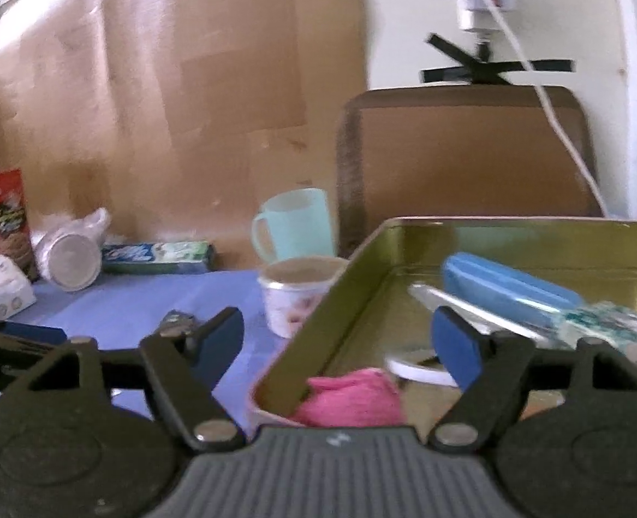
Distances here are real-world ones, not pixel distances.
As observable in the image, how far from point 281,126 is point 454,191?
0.839 feet

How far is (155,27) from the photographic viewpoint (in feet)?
1.691

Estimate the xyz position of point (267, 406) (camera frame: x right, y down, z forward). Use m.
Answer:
(-0.027, 0.077, 0.202)

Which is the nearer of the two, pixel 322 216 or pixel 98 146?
pixel 322 216

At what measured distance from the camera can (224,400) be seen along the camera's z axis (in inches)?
11.15

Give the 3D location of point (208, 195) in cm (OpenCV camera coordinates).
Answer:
(-16.9, -9.4, 60.2)

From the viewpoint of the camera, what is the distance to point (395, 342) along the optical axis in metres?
0.332

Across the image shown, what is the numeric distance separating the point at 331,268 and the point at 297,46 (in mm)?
324

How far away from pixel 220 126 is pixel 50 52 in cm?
38.2

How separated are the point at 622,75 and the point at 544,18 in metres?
0.157

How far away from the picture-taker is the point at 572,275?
1.210 feet

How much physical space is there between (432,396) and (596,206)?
16.49 inches

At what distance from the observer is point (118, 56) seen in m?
0.539

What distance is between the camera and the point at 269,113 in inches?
21.47

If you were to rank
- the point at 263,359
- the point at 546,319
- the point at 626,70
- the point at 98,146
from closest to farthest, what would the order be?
1. the point at 546,319
2. the point at 263,359
3. the point at 626,70
4. the point at 98,146

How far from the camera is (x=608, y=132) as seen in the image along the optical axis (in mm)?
482

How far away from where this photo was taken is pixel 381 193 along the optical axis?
53.0cm

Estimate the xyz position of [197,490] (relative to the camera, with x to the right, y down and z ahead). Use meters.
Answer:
(-0.016, 0.031, 0.047)

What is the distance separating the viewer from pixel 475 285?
318 millimetres

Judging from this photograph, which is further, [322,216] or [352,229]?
[352,229]

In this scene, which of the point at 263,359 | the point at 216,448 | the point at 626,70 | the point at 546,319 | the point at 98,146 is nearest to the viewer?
the point at 216,448

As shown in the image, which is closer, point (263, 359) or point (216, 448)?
point (216, 448)

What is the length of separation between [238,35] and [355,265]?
0.390 meters
